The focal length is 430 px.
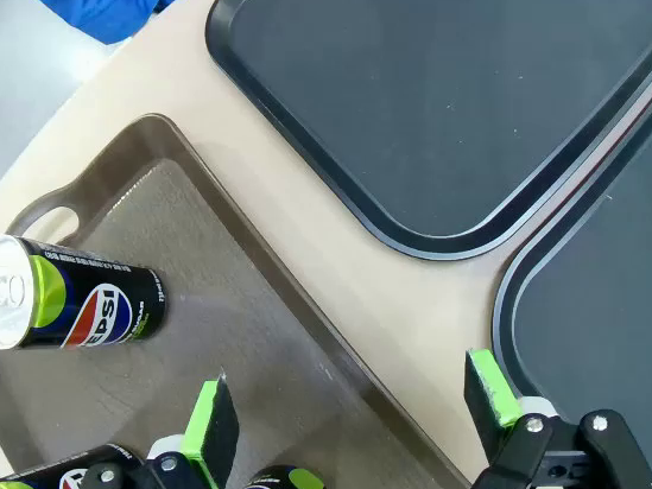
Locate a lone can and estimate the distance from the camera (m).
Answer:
[63,296], 0.164 m

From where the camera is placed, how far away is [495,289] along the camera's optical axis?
232 millimetres

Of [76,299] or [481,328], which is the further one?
[481,328]

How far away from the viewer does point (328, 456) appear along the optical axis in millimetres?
232

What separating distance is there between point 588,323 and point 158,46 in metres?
0.354

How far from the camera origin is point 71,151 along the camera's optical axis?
0.955 ft

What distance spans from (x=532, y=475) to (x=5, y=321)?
195mm

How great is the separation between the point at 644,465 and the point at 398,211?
193 mm

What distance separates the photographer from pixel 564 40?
24.0 cm

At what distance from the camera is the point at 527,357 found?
222mm

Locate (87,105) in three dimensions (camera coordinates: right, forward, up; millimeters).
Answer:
(-190, 294, 112)

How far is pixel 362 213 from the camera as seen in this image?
247mm

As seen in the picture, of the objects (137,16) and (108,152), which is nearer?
(108,152)

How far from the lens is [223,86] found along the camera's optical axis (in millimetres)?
275

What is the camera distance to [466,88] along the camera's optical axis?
0.247m

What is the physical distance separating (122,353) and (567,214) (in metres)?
0.296

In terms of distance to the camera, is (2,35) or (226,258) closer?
(226,258)

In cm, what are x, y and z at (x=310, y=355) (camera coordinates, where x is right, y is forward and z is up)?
(-0.9, 24.1, -6.4)
